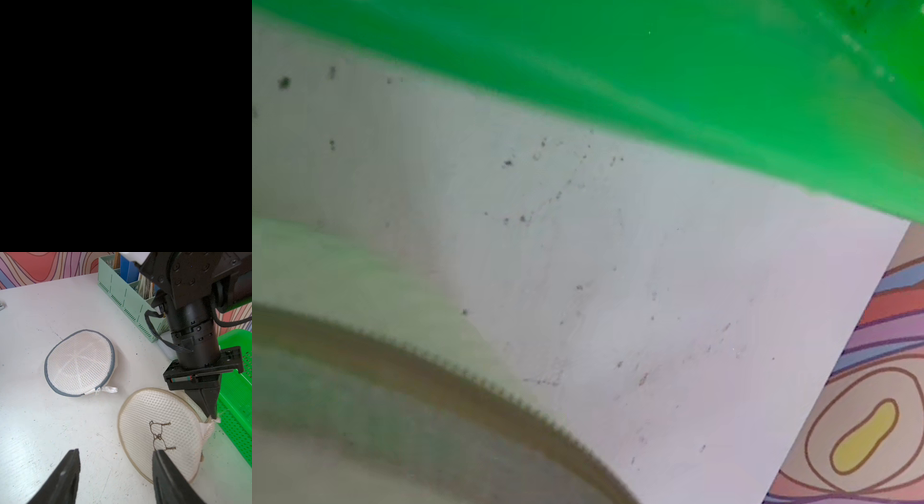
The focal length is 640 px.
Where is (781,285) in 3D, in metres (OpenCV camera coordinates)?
(0.112, 0.018, 0.353)

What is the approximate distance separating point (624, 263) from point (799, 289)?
0.189 meters

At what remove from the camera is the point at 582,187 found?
200 millimetres

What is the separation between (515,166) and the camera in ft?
0.584

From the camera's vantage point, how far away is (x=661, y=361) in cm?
29.1

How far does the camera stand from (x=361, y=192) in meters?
0.152

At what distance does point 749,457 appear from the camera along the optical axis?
1.570 feet

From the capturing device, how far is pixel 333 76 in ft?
0.448

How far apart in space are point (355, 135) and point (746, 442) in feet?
1.258

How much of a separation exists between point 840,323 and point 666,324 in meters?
0.270

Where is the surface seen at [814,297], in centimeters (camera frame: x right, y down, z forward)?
(15.2, 2.8, 40.5)

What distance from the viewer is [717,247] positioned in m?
0.279

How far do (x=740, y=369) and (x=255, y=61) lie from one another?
0.998ft

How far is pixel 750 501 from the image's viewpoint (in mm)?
551

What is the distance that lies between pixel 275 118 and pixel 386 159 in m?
0.023

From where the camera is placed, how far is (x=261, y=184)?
137 mm

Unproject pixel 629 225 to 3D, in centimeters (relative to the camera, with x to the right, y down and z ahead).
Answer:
(1.6, -0.8, 22.6)
